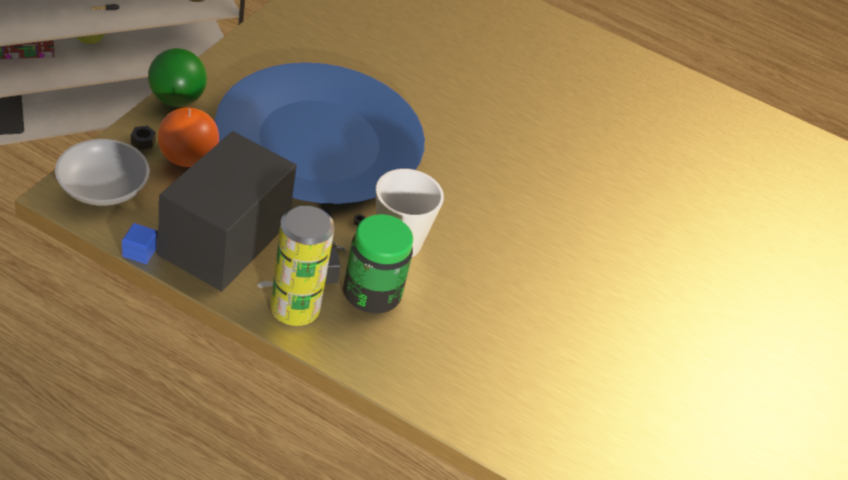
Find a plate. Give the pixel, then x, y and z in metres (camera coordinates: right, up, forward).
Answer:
(325, 127), at (-0.122, 0.139, 1.458)

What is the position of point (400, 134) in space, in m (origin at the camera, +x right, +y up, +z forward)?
(-0.029, 0.131, 1.460)

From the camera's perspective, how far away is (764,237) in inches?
57.74

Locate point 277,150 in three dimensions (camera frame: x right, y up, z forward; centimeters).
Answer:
(-17.6, 10.7, 141.4)

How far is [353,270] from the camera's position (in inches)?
48.57

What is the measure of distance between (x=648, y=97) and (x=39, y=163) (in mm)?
1445

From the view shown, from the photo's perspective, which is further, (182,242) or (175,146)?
(175,146)

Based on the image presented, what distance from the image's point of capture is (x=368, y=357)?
1.227 m

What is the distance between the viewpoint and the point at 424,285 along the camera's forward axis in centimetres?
131.1

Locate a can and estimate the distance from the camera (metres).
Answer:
(301, 265), 1.166 metres

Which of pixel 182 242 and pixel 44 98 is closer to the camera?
pixel 182 242

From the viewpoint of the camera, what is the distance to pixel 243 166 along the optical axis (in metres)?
1.255

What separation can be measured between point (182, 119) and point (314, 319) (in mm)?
287

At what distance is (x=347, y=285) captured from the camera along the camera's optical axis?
4.127ft

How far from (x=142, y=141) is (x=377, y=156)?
0.917ft

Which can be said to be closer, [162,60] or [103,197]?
[103,197]

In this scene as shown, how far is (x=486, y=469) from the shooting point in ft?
3.816

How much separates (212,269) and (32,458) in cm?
98.3

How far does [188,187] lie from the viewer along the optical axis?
1.219m
